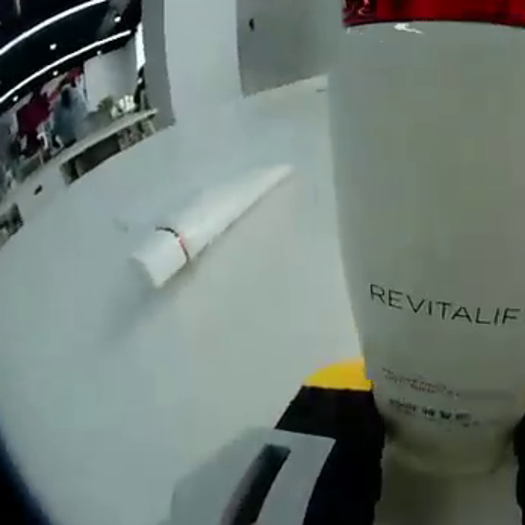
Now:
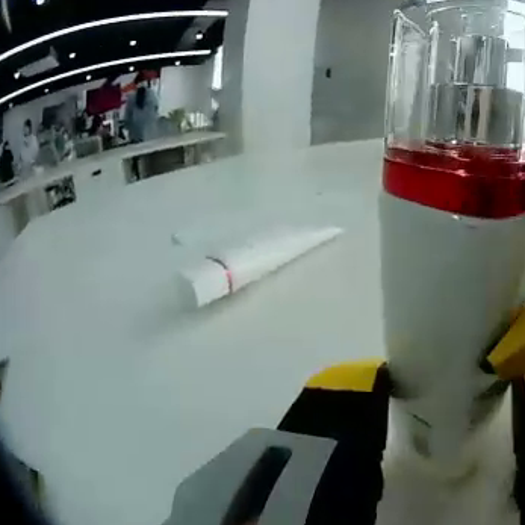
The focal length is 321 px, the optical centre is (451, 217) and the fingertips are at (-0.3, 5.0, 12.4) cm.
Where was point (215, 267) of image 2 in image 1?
[167, 237]
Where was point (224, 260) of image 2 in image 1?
[175, 227]
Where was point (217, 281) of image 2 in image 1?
[171, 254]
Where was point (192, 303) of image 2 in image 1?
[149, 285]
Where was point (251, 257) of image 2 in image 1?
[203, 218]
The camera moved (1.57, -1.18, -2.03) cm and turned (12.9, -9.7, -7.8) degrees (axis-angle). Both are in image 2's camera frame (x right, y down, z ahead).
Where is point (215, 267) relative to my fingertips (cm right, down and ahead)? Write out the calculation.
In image 1: (167, 237)
Lens distortion: too large to triangulate
Estimated depth ~ 19.4 cm
Right of the camera ~ -18.1 cm
Down from the camera ~ 3.8 cm
From the fingertips = (right, down, depth) - fingertips = (-18.1, 3.8, 19.4) - (-0.3, 5.0, 12.4) = (-17.8, -1.2, 7.0) cm
Would closing now pinch that exact spot? no
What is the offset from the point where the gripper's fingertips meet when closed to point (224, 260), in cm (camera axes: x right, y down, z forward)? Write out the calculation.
In image 1: (175, 227)
Lens distortion: too large to triangulate
Estimated depth ~ 20.3 cm
Right of the camera ~ -17.8 cm
Down from the camera ~ 3.4 cm
From the fingertips = (right, down, depth) - fingertips = (-17.8, 3.4, 20.3) - (-0.3, 5.0, 12.4) = (-17.5, -1.6, 7.9) cm
Would closing now pinch that exact spot? no
